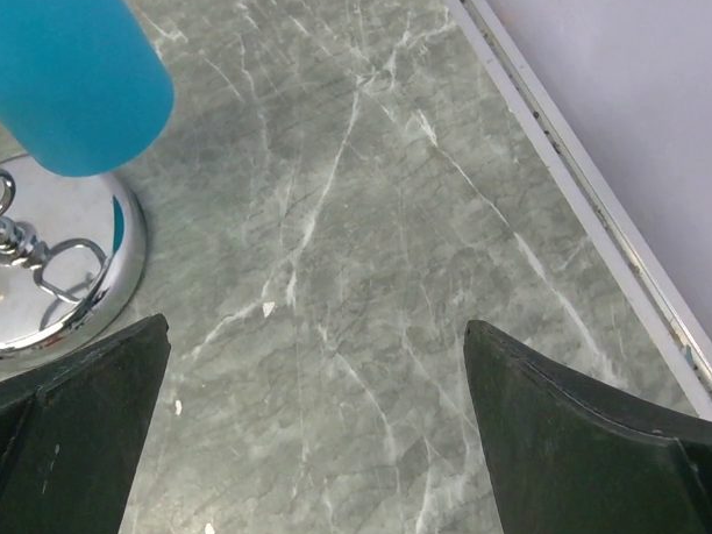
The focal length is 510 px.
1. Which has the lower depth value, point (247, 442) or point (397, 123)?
point (247, 442)
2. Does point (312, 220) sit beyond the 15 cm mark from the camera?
yes
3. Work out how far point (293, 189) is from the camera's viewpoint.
approximately 33.0 cm
